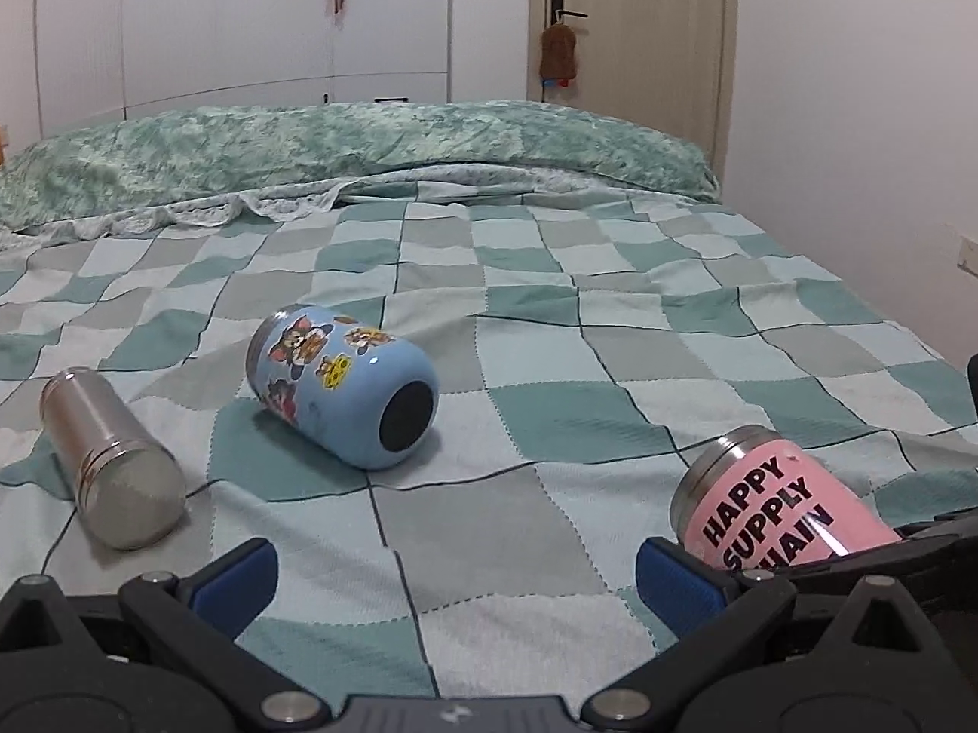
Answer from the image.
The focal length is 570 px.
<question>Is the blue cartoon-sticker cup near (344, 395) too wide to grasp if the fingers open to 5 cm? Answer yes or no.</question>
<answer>yes</answer>
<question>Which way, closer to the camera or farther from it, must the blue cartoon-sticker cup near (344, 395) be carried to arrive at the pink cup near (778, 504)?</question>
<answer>closer</answer>
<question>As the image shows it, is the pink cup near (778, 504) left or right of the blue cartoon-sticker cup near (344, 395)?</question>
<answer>right</answer>
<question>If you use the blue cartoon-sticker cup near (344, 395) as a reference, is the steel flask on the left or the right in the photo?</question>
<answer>left</answer>
